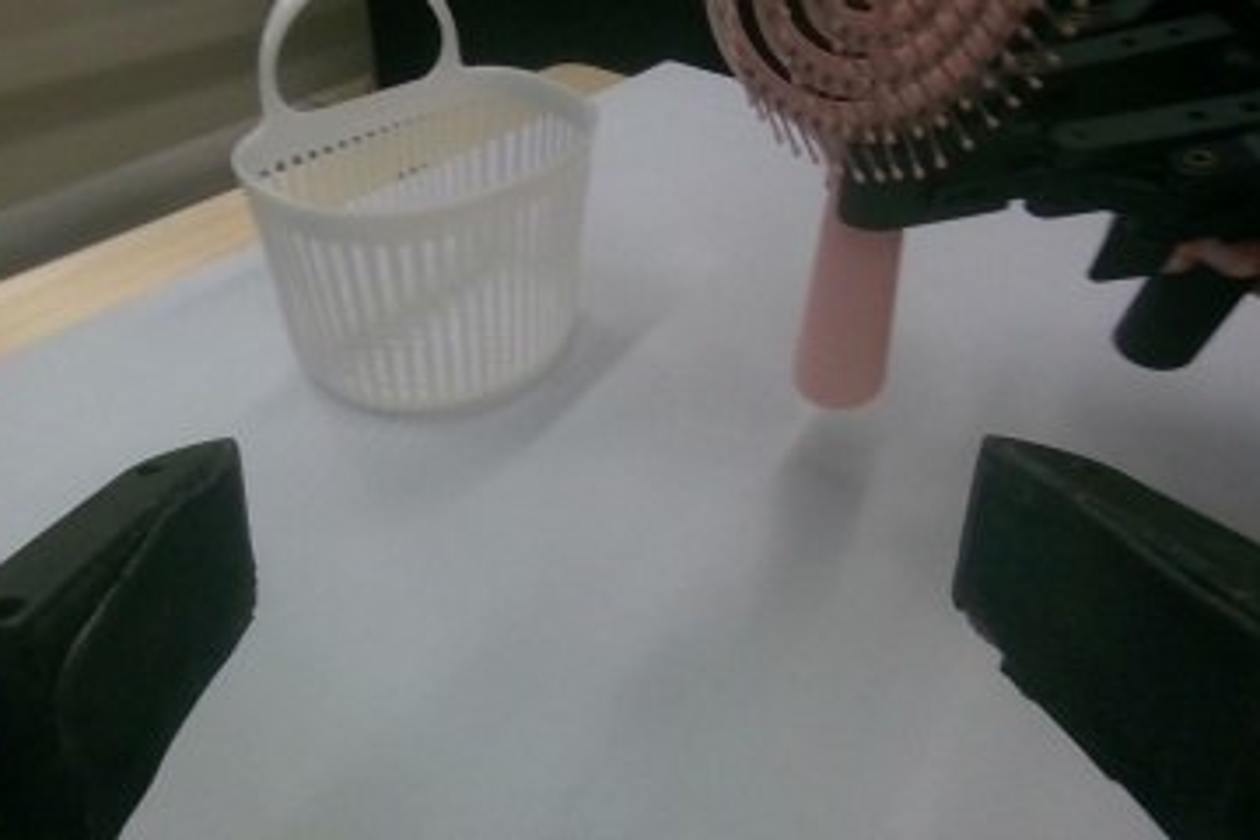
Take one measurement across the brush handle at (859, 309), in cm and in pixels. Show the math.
Physical size ≈ 2.4 cm
Opposite edges: (807, 300), (890, 315)
Size in the image = √((890 − 807)² + (315 − 300)²) = 84 px
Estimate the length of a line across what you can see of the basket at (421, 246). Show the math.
Physical size ≈ 11.8 cm
Opposite edges: (247, 193), (581, 221)
Size in the image = √((581 − 247)² + (221 − 193)²) = 335 px
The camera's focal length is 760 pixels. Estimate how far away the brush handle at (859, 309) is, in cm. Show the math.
Depth = focal length × physical size ÷ size in the image = 760 × 2.4 ÷ 84 = 21.7 cm
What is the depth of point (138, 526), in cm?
6.9
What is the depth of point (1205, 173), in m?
0.154
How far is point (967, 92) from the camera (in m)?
0.161
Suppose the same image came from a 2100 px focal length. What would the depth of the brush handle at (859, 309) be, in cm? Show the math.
Depth = focal length × physical size ÷ size in the image = 2100 × 2.4 ÷ 84 = 60.0 cm
